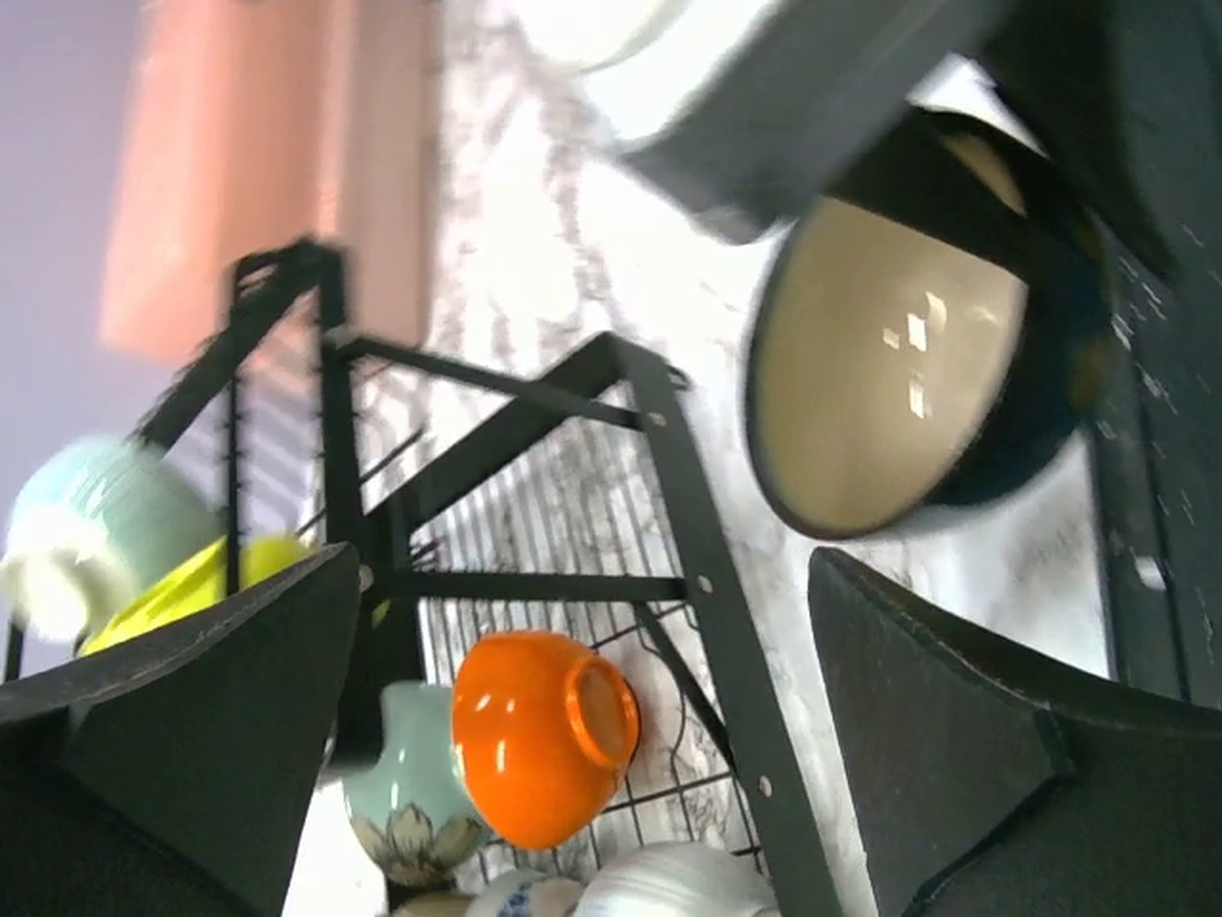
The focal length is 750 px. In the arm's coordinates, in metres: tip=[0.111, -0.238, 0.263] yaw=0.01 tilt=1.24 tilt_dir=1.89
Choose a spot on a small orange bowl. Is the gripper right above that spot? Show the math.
Small orange bowl: at (545, 721)
Spot straight below the gripper: (985, 614)
Gap right in the image ≈ -0.180 m
Gap up in the image ≈ -0.047 m
Image right, in the arm's axes = (cos(yaw), sin(yaw)) = (cos(0.01), sin(0.01)) = (1.000, 0.010)
Image up, in the arm's axes = (-sin(yaw), cos(yaw)) = (-0.010, 1.000)
Move = gap right * image right + gap up * image up = -0.180 * (1.000, 0.010) + (-0.047) * (-0.010, 1.000) = (-0.180, -0.049) m
Goal = tip + move = (0.111, -0.238) + (-0.180, -0.049) = (-0.069, -0.287) m
Length of the move = sqrt((-0.180)^2 + (-0.049)^2) = 0.187 m
Lined up (within 0.02 m)? 0.187 >= 0.02, so no
